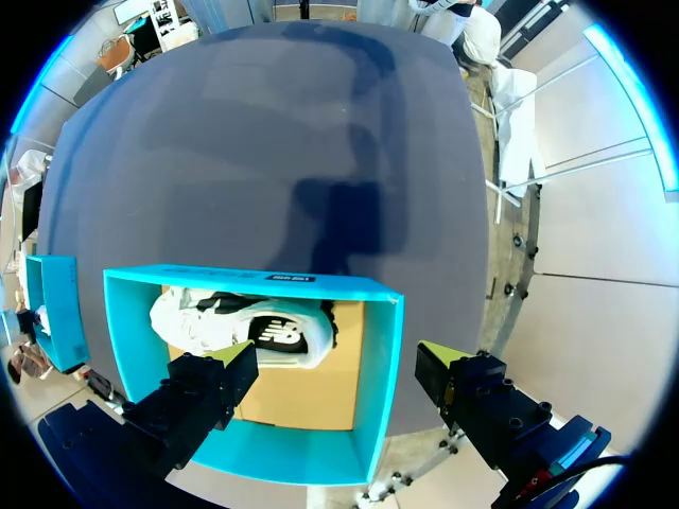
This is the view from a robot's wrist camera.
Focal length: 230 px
**What distance is the surface at (360, 87) from the camera at? I need it in cm. Roughly is fine. Answer in a sentence.**
The range from the camera to the surface at (360, 87) is 33 centimeters.

**distance from camera to the surface at (330, 171)? I need it in cm. Roughly is fine. Answer in a sentence.**
Measured from the camera, the surface at (330, 171) is 33 centimeters away.

**Tell me how far into the scene the surface at (436, 244) sits, measured from the camera. I need it in cm. Roughly is fine. Answer in a sentence.**
From the viewpoint of this photo, the surface at (436, 244) is 35 centimeters away.

**Is the separation between the surface at (222, 172) and the camera under 20 centimeters?**
no

